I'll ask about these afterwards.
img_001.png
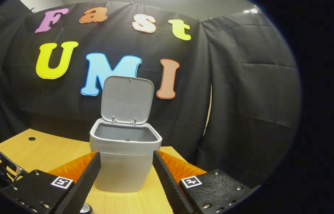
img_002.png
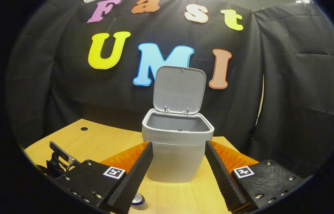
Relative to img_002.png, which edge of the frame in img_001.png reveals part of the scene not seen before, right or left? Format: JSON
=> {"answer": "right"}
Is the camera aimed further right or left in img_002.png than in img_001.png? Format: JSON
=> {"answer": "left"}
